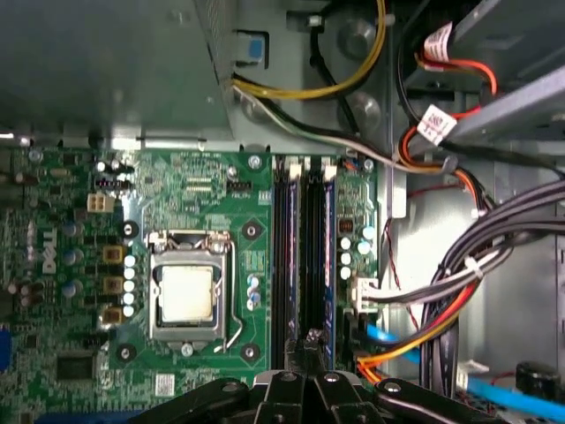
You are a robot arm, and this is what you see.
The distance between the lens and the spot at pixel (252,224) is 219 millimeters.
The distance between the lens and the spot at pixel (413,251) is 243 millimeters.
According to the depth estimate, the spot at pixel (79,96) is 150 millimeters from the camera.
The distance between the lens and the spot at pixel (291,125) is 216 millimeters.
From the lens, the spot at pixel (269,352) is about 216 millimeters away.
